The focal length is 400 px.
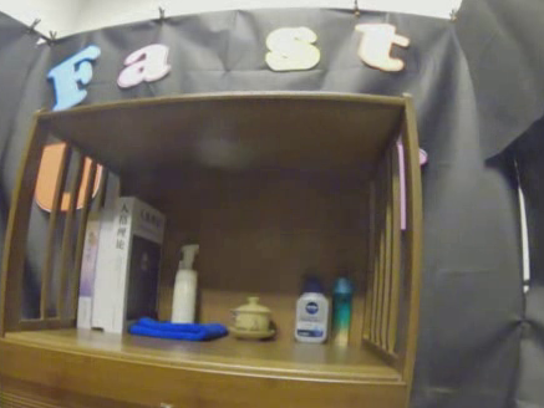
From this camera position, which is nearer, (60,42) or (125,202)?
(125,202)

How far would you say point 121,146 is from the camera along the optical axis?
27.01 inches

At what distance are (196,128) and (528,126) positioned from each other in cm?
77.5

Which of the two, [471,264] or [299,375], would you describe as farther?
[471,264]

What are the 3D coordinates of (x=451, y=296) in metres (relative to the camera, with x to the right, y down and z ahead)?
(0.466, 0.252, 0.935)

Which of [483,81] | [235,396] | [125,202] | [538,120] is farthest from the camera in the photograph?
[483,81]

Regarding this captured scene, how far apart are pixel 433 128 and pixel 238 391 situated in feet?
3.411

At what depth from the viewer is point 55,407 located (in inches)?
15.61

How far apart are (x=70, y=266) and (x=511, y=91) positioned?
1.145 m

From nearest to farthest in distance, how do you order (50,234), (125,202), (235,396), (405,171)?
(235,396), (405,171), (50,234), (125,202)

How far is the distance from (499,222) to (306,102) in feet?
2.406

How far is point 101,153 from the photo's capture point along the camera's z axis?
71.9 cm

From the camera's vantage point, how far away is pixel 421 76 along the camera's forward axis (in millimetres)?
1207

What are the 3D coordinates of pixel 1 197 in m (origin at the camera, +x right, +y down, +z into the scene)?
(-1.000, -0.086, 1.262)

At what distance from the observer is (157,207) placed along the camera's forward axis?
2.758 ft

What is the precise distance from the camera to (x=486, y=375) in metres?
0.813

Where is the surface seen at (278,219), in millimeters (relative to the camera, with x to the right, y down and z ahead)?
(13, 35, 808)

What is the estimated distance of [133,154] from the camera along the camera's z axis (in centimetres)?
72.8

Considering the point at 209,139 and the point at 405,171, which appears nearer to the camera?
the point at 405,171

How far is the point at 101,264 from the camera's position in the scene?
2.151 ft

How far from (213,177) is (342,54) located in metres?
0.773

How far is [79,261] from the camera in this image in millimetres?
665

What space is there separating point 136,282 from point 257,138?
357 mm
